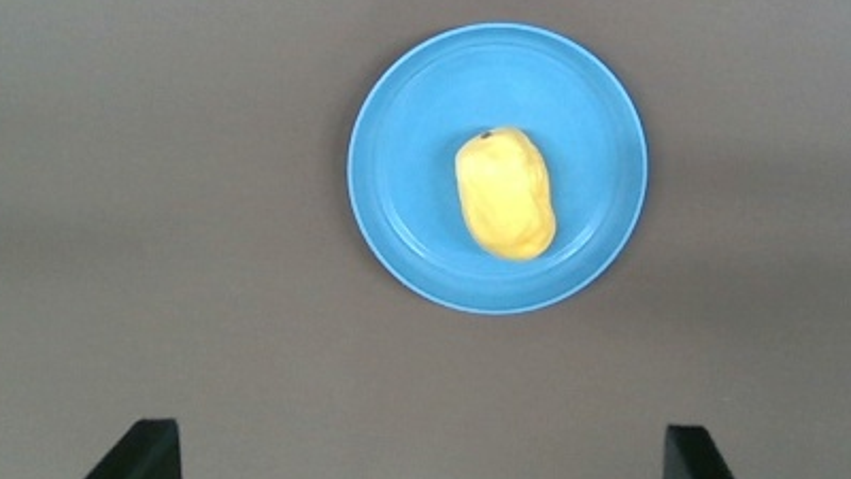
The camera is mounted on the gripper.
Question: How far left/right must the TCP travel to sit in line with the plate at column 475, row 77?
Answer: Close to 0.9 cm right.

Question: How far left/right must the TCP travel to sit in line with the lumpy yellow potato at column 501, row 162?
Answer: Close to 2.5 cm right.

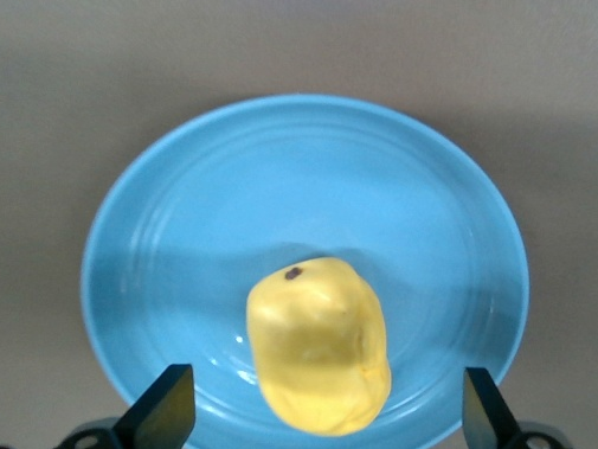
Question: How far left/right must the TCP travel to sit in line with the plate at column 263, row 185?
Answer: Close to 3.2 cm left.

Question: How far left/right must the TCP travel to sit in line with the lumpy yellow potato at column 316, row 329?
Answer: Close to 0.7 cm left.

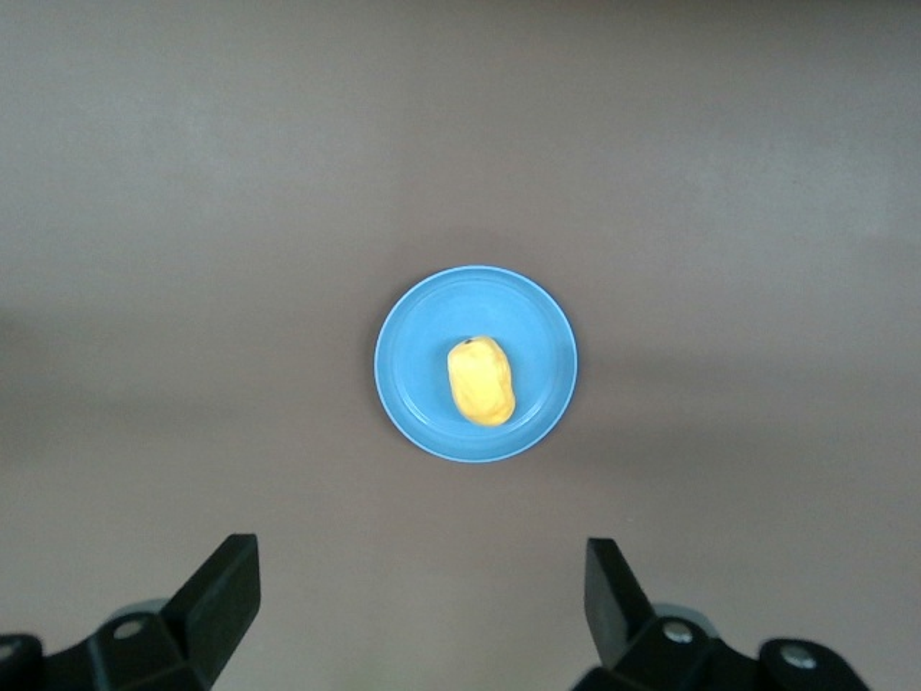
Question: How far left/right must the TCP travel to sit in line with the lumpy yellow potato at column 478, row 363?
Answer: Close to 2.7 cm right.

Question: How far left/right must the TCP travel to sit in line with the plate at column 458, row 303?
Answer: Close to 0.9 cm right.

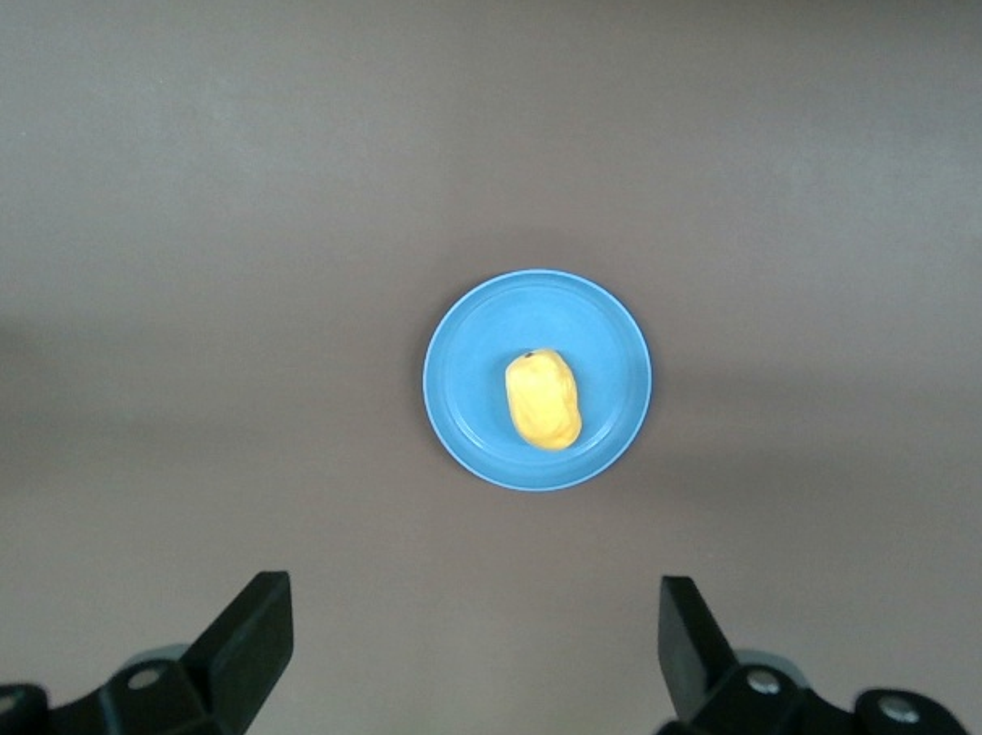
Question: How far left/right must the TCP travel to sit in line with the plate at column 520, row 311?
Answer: Close to 1.3 cm right.

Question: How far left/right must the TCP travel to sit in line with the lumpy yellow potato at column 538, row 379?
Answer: Close to 2.7 cm right.

